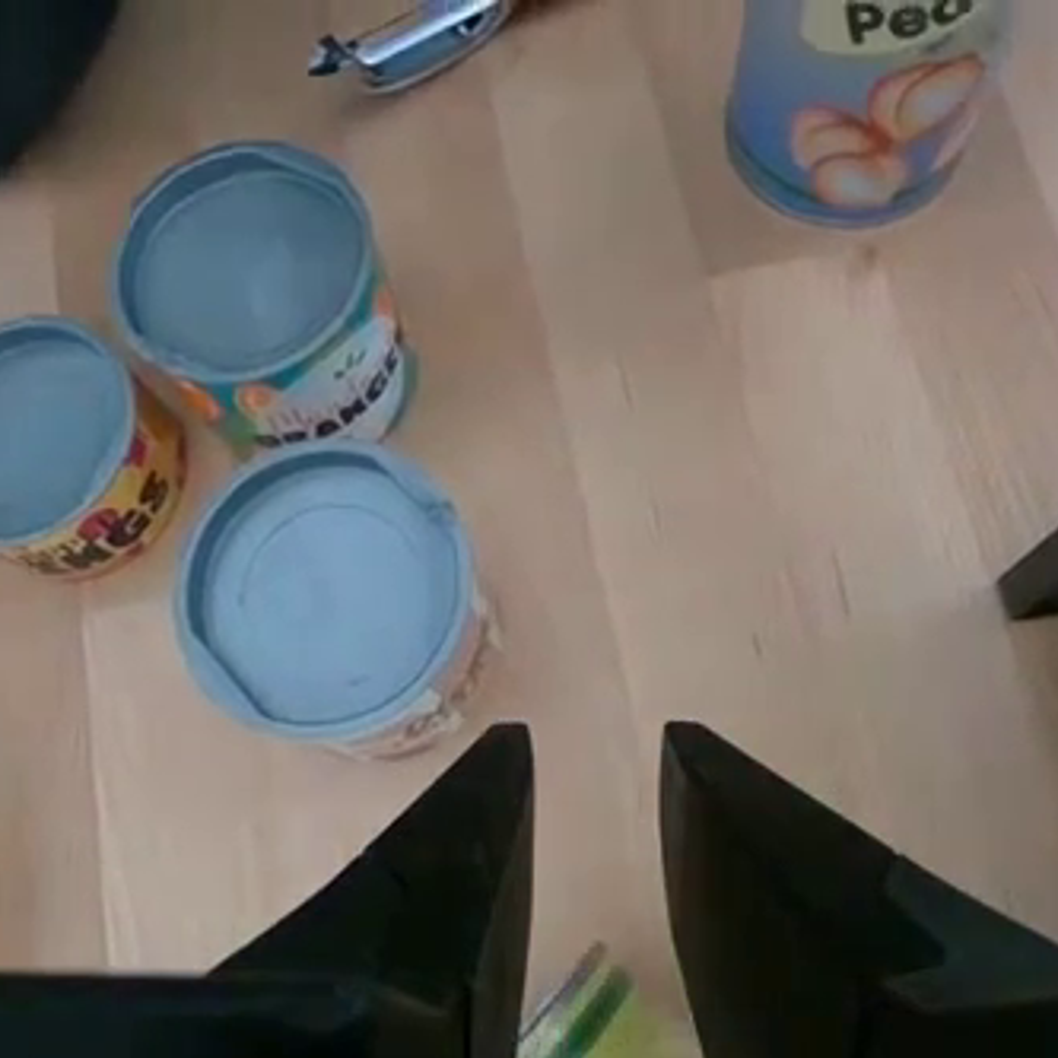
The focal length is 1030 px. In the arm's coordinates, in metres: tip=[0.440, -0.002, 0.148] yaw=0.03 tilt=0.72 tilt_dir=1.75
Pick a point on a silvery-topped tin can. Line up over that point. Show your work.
Silvery-topped tin can: at (249, 284)
Spot straight below the gripper: (620, 880)
Offset right in the picture ≈ -0.080 m
Offset up in the picture ≈ 0.132 m
Picture right, in the arm's axes = (cos(yaw), sin(yaw)) = (cos(0.03), sin(0.03)) = (1.000, 0.030)
Picture up, in the arm's axes = (-sin(yaw), cos(yaw)) = (-0.030, 1.000)
Move = offset right * picture right + offset up * picture up = -0.080 * (1.000, 0.030) + 0.132 * (-0.030, 1.000) = (-0.084, 0.130) m
Goal = tip + move = (0.440, -0.002) + (-0.084, 0.130) = (0.356, 0.128) m
Distance to move = sqrt((-0.084)^2 + 0.130^2) = 0.155 m
Lined up to begin with (within 0.02 m)? 0.155 >= 0.02, so no
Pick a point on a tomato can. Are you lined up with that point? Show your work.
Tomato can: at (46, 455)
Spot straight below the gripper: (620, 880)
Offset right in the picture ≈ -0.142 m
Offset up in the picture ≈ 0.103 m
Picture right, in the arm's axes = (cos(yaw), sin(yaw)) = (cos(0.03), sin(0.03)) = (1.000, 0.030)
Picture up, in the arm's axes = (-sin(yaw), cos(yaw)) = (-0.030, 1.000)
Move = offset right * picture right + offset up * picture up = -0.142 * (1.000, 0.030) + 0.103 * (-0.030, 1.000) = (-0.145, 0.099) m
Goal = tip + move = (0.440, -0.002) + (-0.145, 0.099) = (0.295, 0.097) m
Distance to move = sqrt((-0.145)^2 + 0.099^2) = 0.176 m
Lined up (within 0.02 m)? 0.176 >= 0.02, so no
